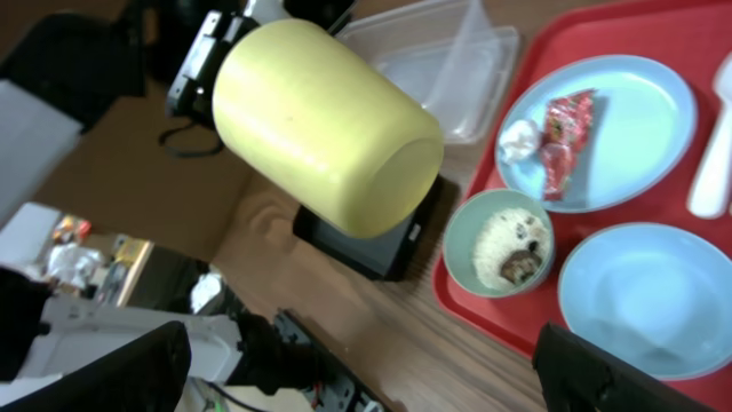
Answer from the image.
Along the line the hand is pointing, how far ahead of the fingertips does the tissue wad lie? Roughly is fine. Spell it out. Thirty-four centimetres.
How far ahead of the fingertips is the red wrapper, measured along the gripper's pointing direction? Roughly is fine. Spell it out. Thirty-four centimetres.
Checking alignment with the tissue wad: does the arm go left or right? Right.
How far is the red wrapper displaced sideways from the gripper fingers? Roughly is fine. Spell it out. Right: twenty-two centimetres.
